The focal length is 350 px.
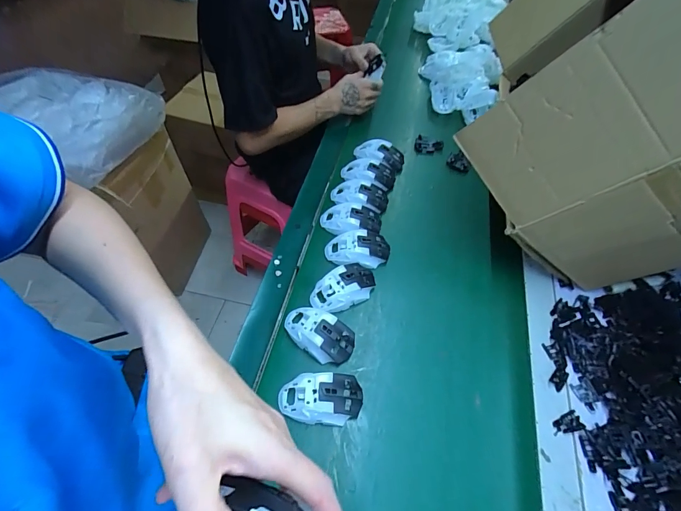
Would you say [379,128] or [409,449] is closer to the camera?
[409,449]

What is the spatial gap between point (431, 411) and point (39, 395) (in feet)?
1.51

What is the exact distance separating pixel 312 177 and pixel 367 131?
0.686ft

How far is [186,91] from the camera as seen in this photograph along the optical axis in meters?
1.61

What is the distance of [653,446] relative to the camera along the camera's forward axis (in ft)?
1.52

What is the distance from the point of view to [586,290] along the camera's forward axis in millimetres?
616

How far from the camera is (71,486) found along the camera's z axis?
198mm

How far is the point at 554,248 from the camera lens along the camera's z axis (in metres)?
0.54

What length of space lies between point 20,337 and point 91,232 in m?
0.11

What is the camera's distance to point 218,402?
19.2 centimetres

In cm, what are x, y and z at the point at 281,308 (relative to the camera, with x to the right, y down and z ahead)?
(-10.1, 9.1, 60.0)

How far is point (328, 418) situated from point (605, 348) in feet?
1.43

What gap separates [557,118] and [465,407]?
0.41 meters

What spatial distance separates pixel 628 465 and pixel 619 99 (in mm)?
463

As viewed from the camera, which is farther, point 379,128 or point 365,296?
point 379,128

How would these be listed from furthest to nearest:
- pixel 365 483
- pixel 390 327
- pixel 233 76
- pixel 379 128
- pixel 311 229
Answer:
pixel 379 128, pixel 233 76, pixel 311 229, pixel 390 327, pixel 365 483

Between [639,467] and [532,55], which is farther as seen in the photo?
[532,55]

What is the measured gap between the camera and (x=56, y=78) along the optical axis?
1.11 metres

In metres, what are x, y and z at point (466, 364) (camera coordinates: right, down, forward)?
(0.196, 0.169, 0.544)

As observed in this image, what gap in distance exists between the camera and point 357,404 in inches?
19.44

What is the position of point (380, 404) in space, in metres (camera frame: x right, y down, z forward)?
(0.058, 0.215, 0.510)

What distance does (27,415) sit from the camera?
0.17m

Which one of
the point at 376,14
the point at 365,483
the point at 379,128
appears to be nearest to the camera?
the point at 365,483
